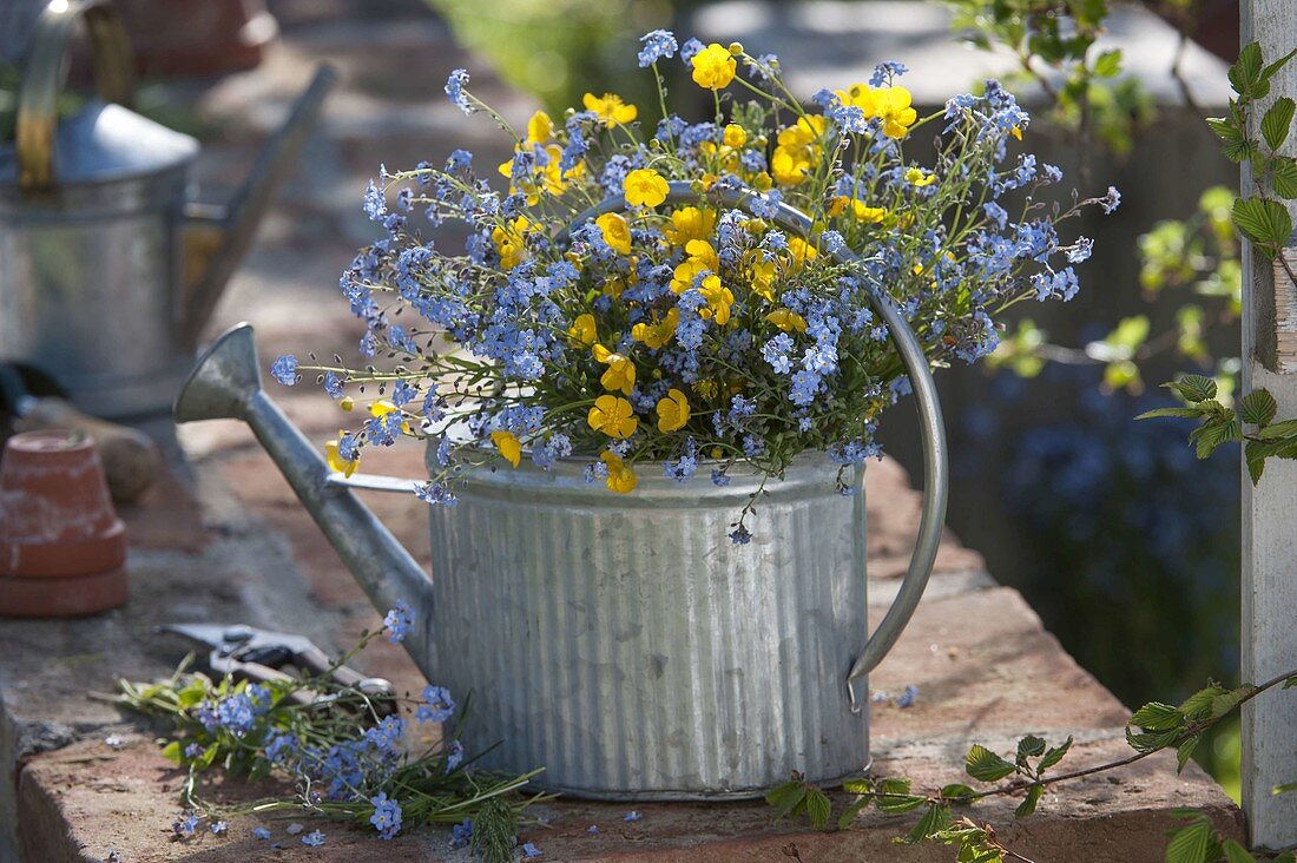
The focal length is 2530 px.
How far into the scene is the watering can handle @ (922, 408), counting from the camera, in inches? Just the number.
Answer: 48.4
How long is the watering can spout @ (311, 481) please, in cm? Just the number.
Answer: 21.9
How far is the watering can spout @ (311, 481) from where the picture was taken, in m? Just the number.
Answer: 1.412
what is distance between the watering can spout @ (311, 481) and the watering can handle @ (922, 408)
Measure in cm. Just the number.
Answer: 37.2
